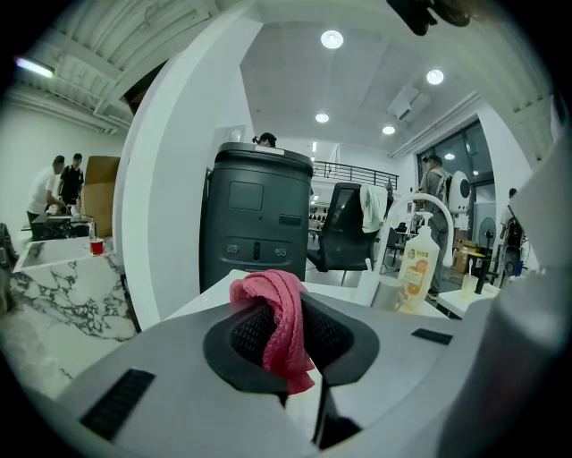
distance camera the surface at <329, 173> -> 532 cm
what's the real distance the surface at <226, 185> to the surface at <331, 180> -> 527 cm
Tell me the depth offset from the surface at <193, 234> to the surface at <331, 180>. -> 462 cm
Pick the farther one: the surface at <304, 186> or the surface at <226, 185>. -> the surface at <304, 186>
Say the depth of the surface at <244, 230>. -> 61 cm
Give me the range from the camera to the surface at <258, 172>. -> 61 cm
